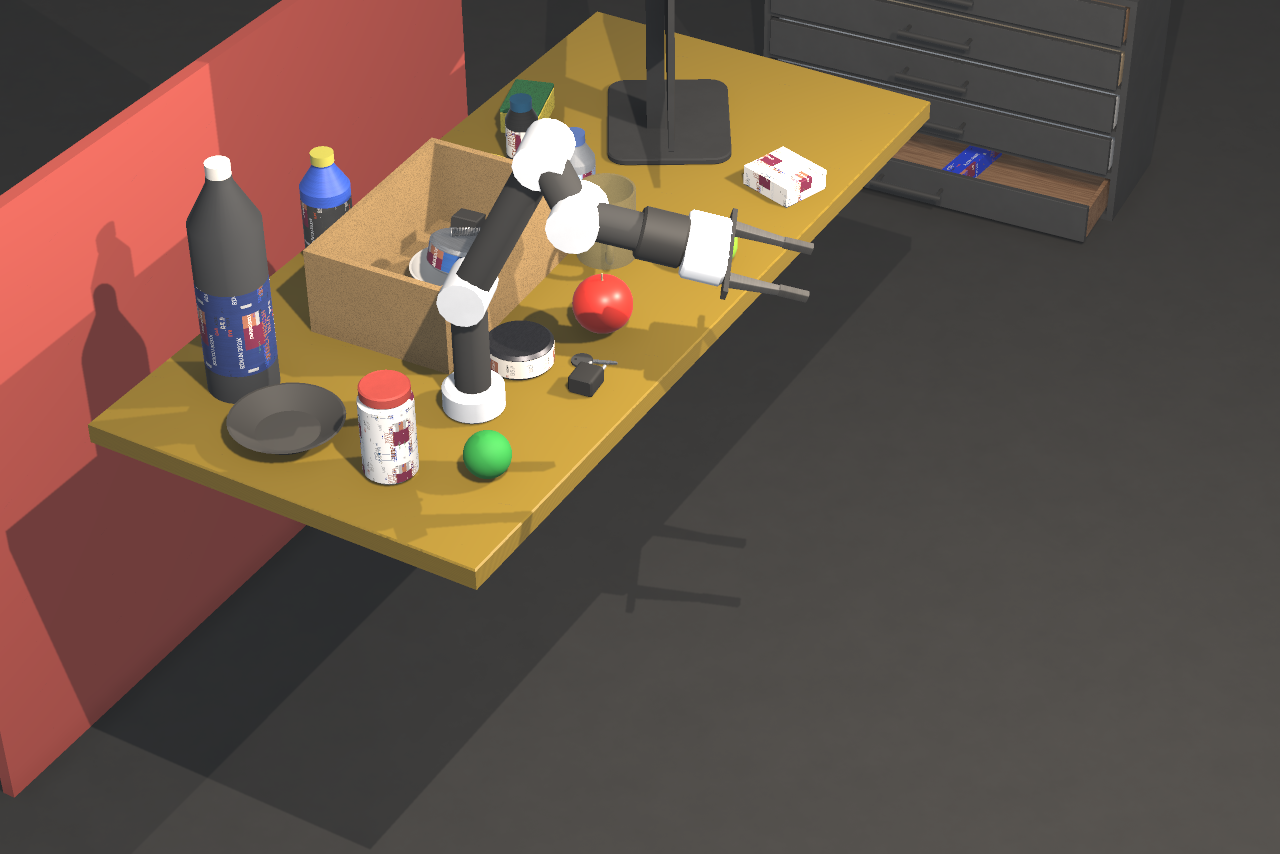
For the monitor at (647, 107) versus the plate at (286, 418), closer to the camera is the plate.
For the point at (261, 364) versus the point at (595, 60), closer to the camera is the point at (261, 364).
For the point at (614, 719) versus the point at (455, 342), closer to the camera is the point at (455, 342).
The segment joining the bottle at (231, 287) and the plate at (286, 418) has a length of 0.2 metres.
